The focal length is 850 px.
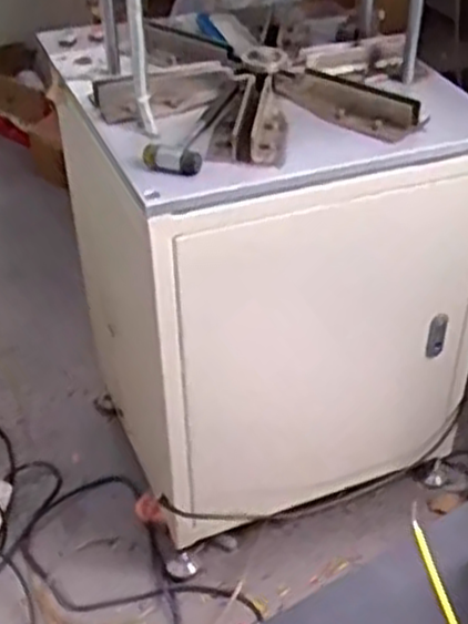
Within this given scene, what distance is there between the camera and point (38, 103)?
2.496 meters

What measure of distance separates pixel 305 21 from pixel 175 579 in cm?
95.9

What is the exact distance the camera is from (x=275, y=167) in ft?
3.590

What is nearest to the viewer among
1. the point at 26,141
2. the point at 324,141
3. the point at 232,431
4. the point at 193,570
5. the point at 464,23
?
the point at 324,141

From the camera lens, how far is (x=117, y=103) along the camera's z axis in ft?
3.846

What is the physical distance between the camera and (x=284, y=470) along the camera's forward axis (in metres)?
1.373

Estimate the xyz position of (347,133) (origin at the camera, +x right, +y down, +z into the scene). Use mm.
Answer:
(155, -242, 1168)

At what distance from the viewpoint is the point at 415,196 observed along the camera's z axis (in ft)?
3.841

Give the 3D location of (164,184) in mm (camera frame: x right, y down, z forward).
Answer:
(-82, -151, 1037)

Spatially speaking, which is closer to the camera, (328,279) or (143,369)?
(328,279)

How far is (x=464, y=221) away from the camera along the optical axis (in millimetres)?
1219

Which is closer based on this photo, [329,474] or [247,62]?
[247,62]

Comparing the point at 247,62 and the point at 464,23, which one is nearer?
the point at 247,62

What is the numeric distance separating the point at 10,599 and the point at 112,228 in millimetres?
640

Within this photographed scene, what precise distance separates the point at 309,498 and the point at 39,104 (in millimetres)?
1538

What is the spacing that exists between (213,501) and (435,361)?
1.376ft

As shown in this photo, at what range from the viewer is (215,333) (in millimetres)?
1196

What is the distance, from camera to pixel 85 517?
1.559 metres

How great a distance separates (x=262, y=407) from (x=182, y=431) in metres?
0.128

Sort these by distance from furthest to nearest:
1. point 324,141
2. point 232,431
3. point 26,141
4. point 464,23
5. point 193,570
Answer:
point 26,141
point 464,23
point 193,570
point 232,431
point 324,141

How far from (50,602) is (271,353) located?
583 mm

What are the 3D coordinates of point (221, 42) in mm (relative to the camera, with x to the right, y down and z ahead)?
(-18, -410, 1331)

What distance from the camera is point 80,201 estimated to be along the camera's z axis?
1418 millimetres
